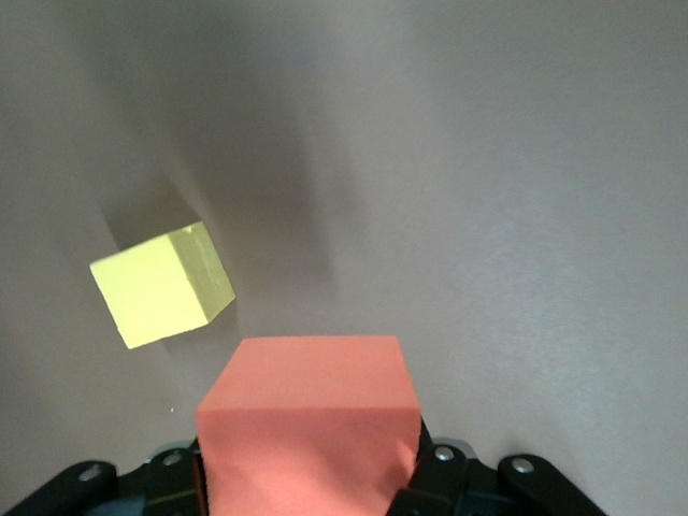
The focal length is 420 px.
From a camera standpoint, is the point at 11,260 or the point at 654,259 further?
the point at 11,260

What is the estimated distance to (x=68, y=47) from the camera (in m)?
0.293

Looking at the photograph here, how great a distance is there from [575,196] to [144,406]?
1.226 feet

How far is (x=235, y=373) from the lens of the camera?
0.134m

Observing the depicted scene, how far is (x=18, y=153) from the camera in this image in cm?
31.6

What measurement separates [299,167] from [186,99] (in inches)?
3.66

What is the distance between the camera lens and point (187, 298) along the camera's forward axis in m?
0.260

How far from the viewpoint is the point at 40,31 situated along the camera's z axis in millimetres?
293

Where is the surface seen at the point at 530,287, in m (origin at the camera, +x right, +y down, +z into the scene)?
(0.128, 0.019, 0.289)

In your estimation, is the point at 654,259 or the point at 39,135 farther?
the point at 39,135

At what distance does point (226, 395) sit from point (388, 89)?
0.224 metres

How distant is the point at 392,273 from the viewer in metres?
0.300

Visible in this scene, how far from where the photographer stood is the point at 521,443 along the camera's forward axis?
1.039 ft

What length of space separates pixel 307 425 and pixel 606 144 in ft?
0.858

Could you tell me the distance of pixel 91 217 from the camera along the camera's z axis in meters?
0.320

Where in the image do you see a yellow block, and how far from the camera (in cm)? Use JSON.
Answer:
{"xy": [161, 285], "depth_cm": 26.0}

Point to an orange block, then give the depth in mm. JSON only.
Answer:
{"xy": [306, 425], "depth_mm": 106}

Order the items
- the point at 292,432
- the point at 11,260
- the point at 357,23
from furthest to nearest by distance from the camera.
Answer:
the point at 11,260 > the point at 357,23 > the point at 292,432

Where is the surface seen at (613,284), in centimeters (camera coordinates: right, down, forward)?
(18.2, 1.7, 28.1)
